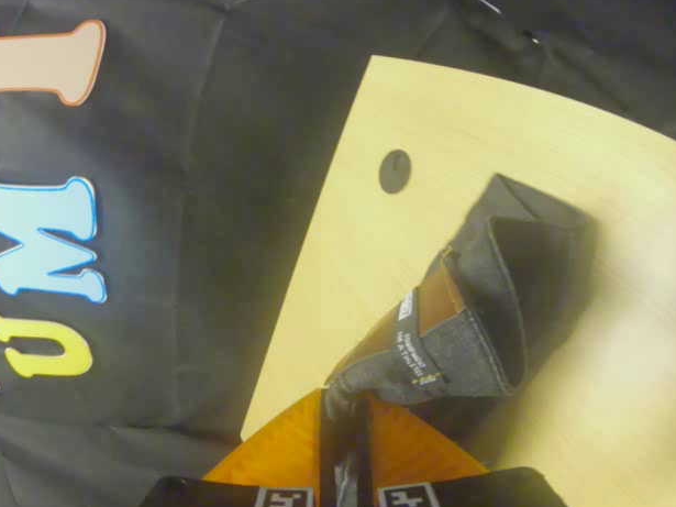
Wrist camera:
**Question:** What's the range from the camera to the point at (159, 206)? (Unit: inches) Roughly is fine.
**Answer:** Approximately 22 inches.

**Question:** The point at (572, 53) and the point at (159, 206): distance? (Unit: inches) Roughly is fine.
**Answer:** approx 32 inches

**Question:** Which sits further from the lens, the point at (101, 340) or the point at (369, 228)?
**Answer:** The point at (101, 340) is the farther one.

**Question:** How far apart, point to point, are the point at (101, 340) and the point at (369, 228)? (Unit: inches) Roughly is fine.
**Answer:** About 25 inches, straight-line.

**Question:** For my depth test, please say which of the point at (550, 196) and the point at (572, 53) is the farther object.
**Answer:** The point at (572, 53).

